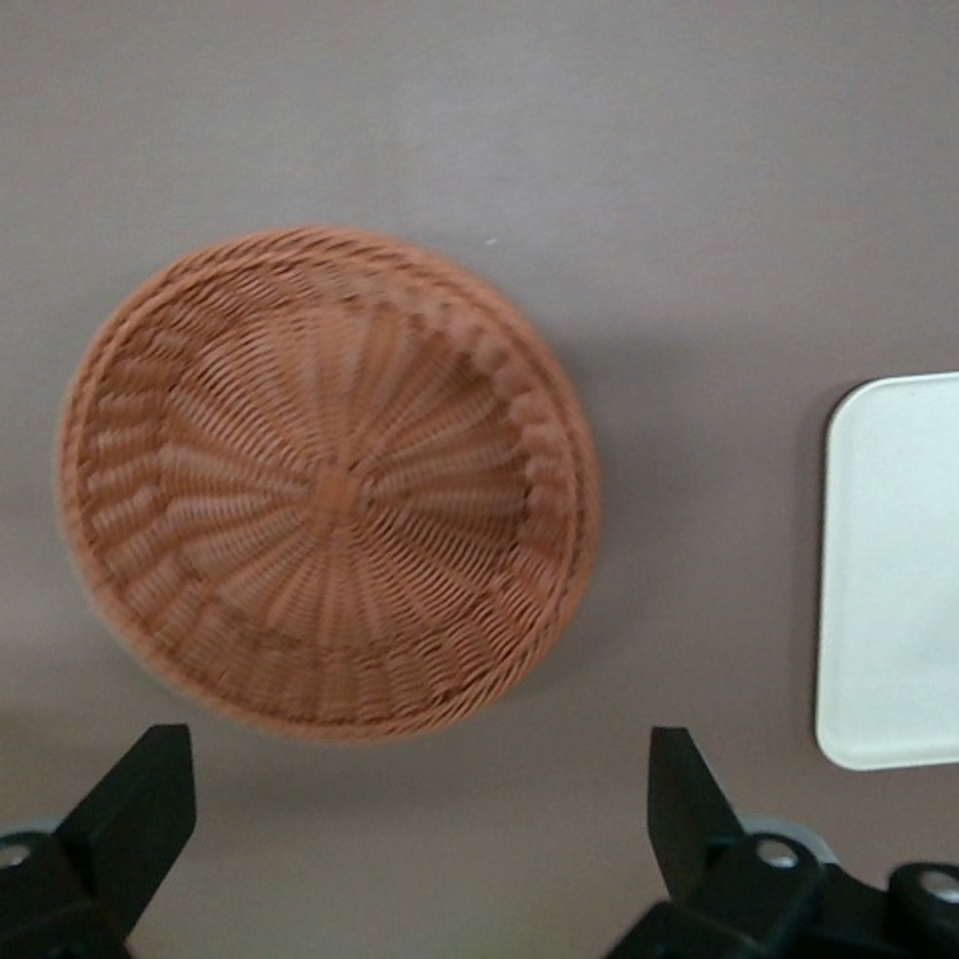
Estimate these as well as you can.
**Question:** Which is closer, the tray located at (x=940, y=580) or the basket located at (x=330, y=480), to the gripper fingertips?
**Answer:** the basket

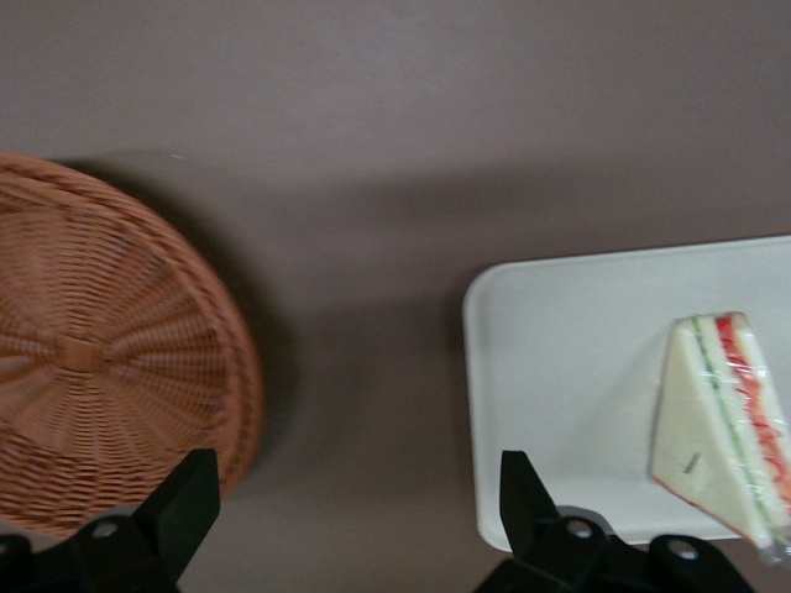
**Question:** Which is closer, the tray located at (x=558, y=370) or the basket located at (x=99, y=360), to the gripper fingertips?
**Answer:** the tray

